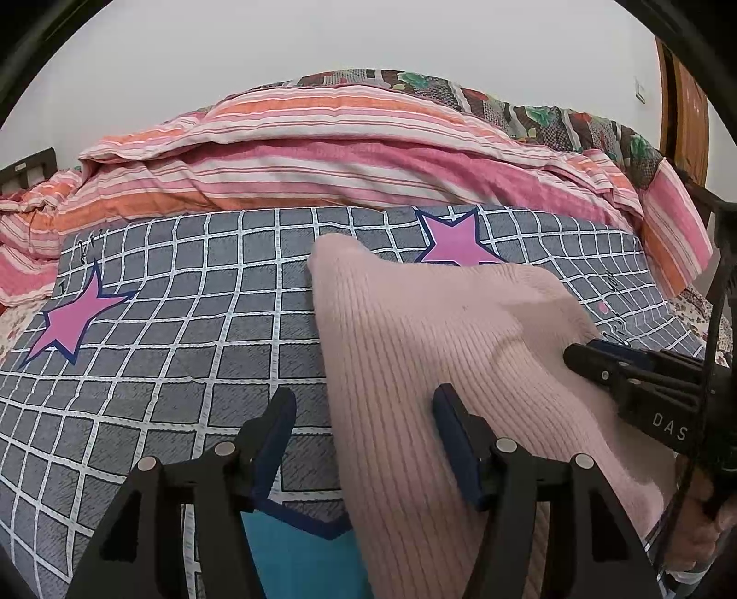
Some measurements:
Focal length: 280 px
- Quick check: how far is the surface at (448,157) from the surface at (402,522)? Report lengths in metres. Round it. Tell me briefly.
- Around 0.37 m, point to point.
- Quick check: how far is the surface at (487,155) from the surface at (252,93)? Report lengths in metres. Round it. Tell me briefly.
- Around 0.36 m, point to point.
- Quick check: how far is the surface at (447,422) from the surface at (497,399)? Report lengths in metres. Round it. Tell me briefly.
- Around 0.04 m, point to point.
